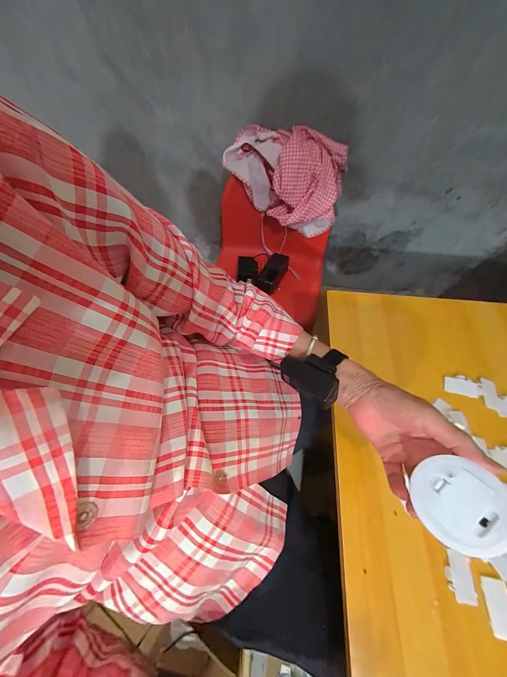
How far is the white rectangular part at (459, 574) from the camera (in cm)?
25.9
